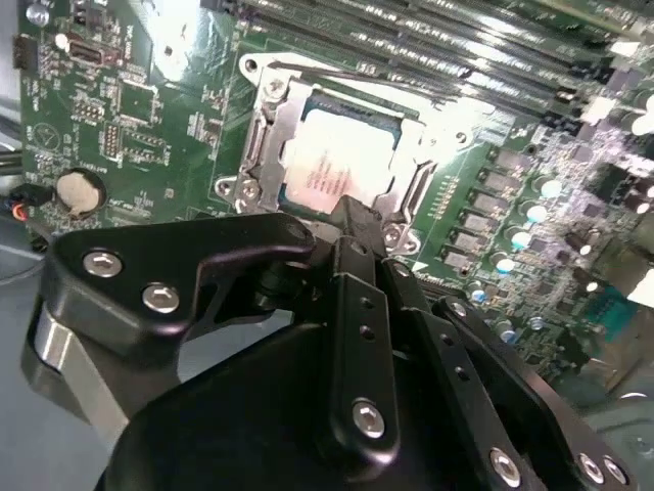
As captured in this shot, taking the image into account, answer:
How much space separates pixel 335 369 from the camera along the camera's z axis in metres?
0.072

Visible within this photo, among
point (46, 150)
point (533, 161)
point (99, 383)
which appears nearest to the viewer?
point (99, 383)

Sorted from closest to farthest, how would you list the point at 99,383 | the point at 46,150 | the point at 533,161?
the point at 99,383 → the point at 533,161 → the point at 46,150

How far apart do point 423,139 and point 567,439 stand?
0.412 ft

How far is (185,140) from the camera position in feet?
0.630

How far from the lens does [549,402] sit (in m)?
0.095

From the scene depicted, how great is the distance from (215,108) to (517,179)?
0.463 feet

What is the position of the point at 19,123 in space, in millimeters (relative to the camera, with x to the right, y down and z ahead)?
(-148, -58, 194)

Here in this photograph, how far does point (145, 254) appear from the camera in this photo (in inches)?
3.14

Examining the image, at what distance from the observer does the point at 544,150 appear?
176 mm

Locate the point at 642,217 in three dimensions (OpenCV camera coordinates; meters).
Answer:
(0.145, -0.012, 0.184)

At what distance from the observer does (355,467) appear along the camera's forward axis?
6.0 cm

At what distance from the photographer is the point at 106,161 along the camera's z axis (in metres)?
0.200

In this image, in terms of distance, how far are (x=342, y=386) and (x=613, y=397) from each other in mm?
219

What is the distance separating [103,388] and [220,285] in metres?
0.035

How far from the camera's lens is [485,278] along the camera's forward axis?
20.5 centimetres

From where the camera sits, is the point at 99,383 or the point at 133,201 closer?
the point at 99,383

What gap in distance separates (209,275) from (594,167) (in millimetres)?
173

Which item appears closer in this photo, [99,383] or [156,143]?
[99,383]

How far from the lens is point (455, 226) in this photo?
0.638 feet

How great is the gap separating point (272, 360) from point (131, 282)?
2.9 cm

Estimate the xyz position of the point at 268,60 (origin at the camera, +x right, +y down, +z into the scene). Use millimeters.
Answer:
(-24, -78, 172)
